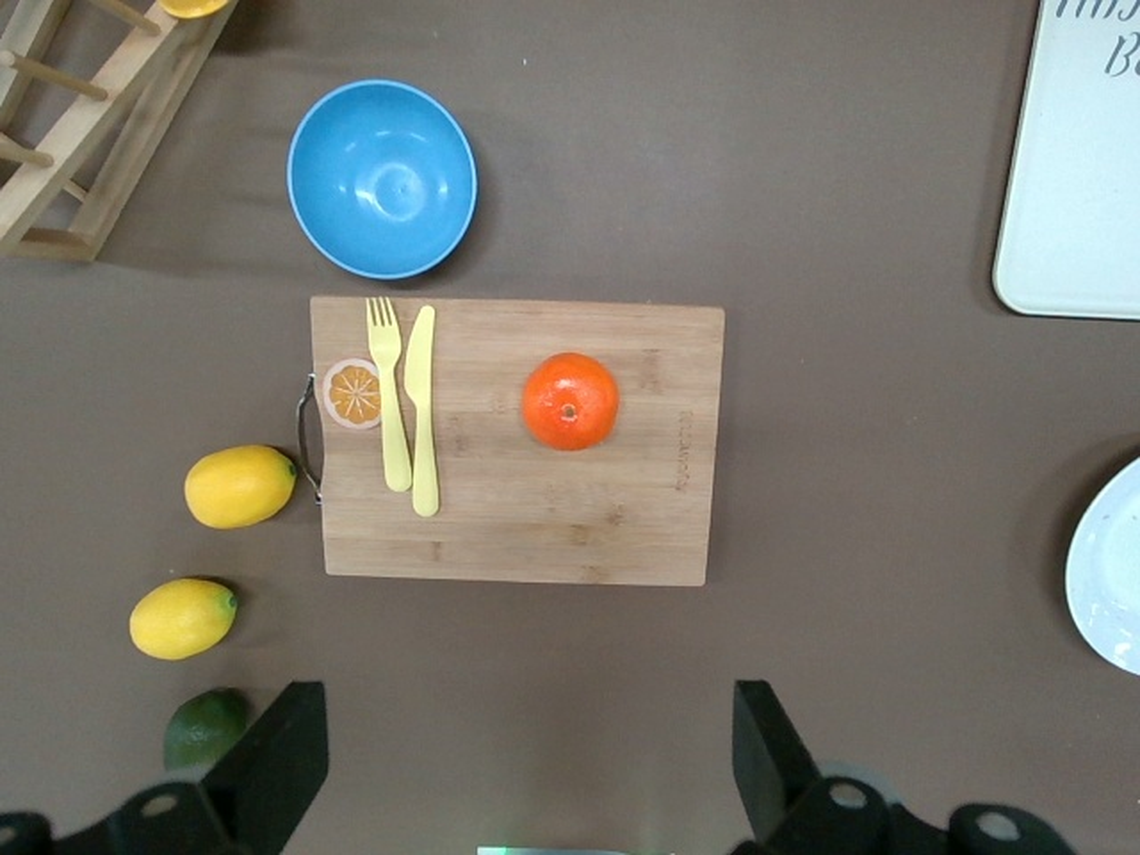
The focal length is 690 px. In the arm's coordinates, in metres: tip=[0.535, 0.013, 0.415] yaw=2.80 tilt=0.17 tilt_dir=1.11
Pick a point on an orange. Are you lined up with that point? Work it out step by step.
Orange: pixel (572, 399)
Going straight down, the gripper lands at: (570, 399)
Offset right in the image ≈ 0.002 m
Offset up in the image ≈ 0.000 m
Image right, in the arm's axes = (cos(yaw), sin(yaw)) = (cos(2.80), sin(2.80)) = (-0.942, 0.335)
Image up, in the arm's axes = (-sin(yaw), cos(yaw)) = (-0.335, -0.942)
Move = offset right × image right + offset up × image up = 0.002 × (-0.942, 0.335) + 0.000 × (-0.335, -0.942) = (-0.002, 0.001) m
Goal = tip + move = (0.535, 0.013) + (-0.002, 0.001) = (0.533, 0.014) m
Distance to move = √((-0.002)² + 0.001²) = 0.002 m
Lined up (within 0.02 m)? 0.002 < 0.02, so yes
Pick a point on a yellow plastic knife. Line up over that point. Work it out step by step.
Yellow plastic knife: pixel (417, 369)
Going straight down, the gripper lands at: (570, 399)
Offset right in the image ≈ -0.123 m
Offset up in the image ≈ 0.017 m
Image right, in the arm's axes = (cos(yaw), sin(yaw)) = (cos(2.80), sin(2.80)) = (-0.942, 0.335)
Image up, in the arm's axes = (-sin(yaw), cos(yaw)) = (-0.335, -0.942)
Move = offset right × image right + offset up × image up = -0.123 × (-0.942, 0.335) + 0.017 × (-0.335, -0.942) = (0.110, -0.057) m
Goal = tip + move = (0.535, 0.013) + (0.110, -0.057) = (0.645, -0.044) m
Distance to move = √(0.110² + (-0.057)²) = 0.124 m
Already lined up (within 0.02 m)? 0.124 ≥ 0.02, so no
